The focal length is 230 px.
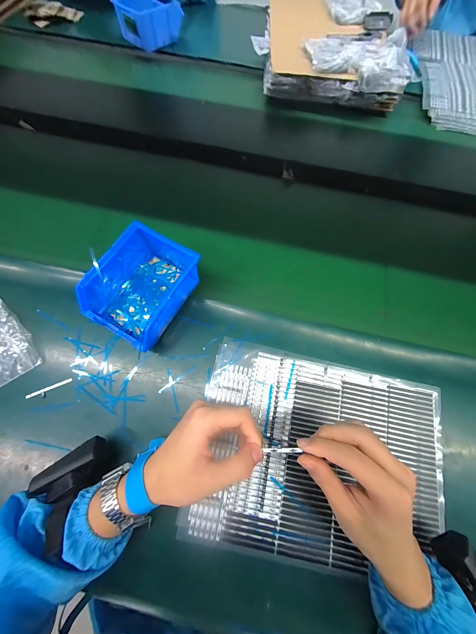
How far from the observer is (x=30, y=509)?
0.219 meters

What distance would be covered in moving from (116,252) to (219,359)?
0.649 ft

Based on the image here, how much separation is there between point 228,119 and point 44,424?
2.520ft

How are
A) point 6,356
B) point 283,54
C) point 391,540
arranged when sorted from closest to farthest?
point 391,540
point 6,356
point 283,54

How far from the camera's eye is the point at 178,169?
1.554ft

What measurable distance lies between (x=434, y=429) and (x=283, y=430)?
201mm

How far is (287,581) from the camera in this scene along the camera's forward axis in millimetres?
256

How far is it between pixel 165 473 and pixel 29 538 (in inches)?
5.64

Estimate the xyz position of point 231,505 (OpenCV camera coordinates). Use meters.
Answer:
(-0.008, 0.226, 0.272)

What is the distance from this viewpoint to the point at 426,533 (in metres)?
0.266

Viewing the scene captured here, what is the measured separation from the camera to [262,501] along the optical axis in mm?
273

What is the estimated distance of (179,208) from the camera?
508mm

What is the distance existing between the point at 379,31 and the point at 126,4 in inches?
24.66

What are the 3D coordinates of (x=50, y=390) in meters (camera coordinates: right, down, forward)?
(-0.256, 0.100, 0.311)

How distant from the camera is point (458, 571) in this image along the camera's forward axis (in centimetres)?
21.9

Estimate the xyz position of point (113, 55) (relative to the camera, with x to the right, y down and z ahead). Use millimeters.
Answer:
(-348, -733, 638)

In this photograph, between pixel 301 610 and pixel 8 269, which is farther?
pixel 8 269

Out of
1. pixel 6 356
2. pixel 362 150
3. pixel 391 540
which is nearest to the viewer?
pixel 391 540

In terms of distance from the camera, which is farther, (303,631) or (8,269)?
(8,269)

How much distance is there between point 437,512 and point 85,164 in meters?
0.778

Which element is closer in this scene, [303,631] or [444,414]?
[303,631]

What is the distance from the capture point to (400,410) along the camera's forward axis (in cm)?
30.7

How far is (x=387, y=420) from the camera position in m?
0.302
